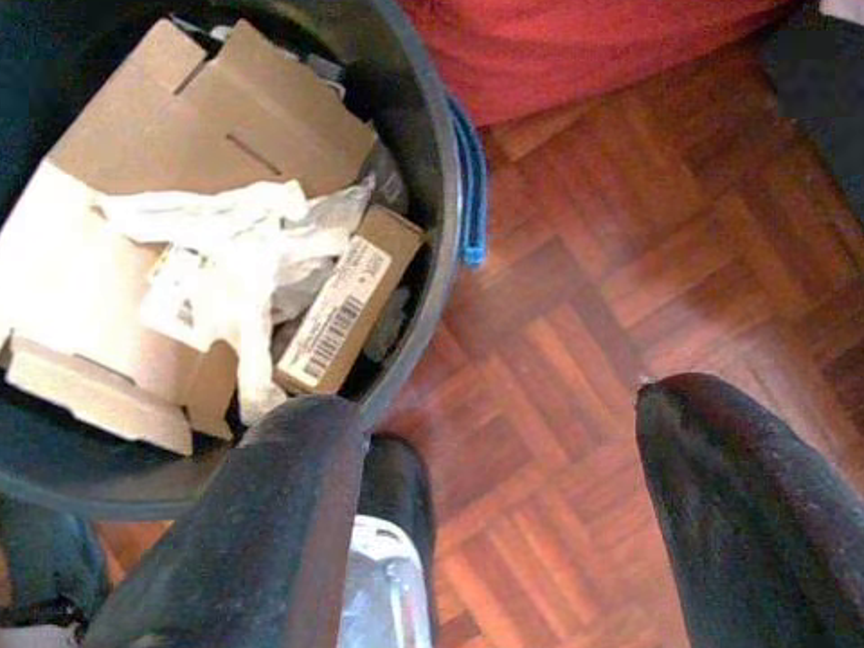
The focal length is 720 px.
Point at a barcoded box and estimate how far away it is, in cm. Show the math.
Pixel: (342, 297)
Edges: (323, 290), (377, 322)
Size in the image = sqrt((377 - 323)^2 + (322 - 290)^2) = 63 px
Real size: about 3.8 cm
Depth = focal length * real size / size in the image = 720 * 3.8 / 63 = 43.4 cm
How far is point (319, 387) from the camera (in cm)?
43.2
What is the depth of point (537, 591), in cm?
63.6
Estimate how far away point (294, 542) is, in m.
0.065
